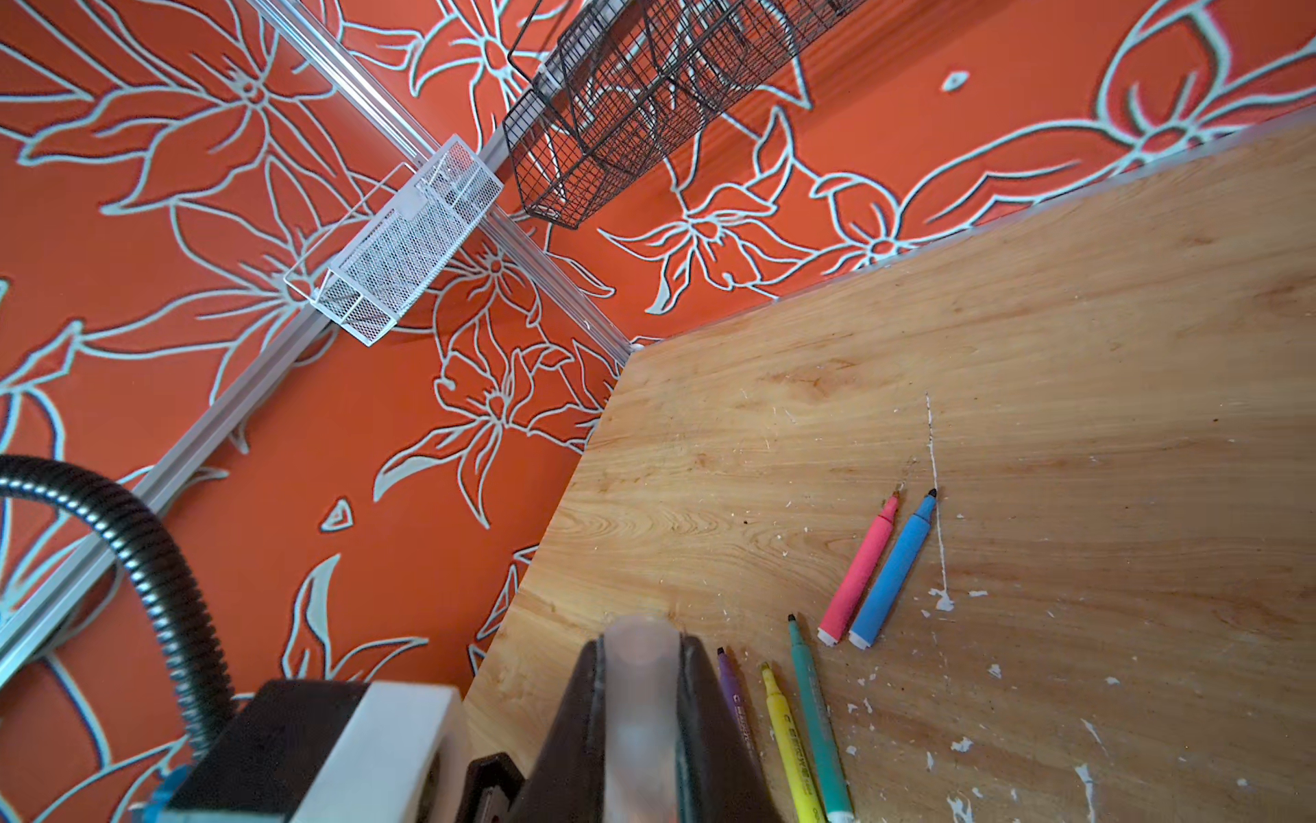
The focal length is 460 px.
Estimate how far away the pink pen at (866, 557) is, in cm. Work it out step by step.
True span: about 12.3 cm
Edges: (825, 643), (898, 493)
Span in the image = sqrt((898 - 825)^2 + (643 - 493)^2) = 167 px
Distance from the camera = focal length * true span / span in the image = 460 * 12.3 / 167 = 33.9 cm
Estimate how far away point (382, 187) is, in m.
0.696
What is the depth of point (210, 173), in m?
0.566
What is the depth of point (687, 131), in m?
0.534
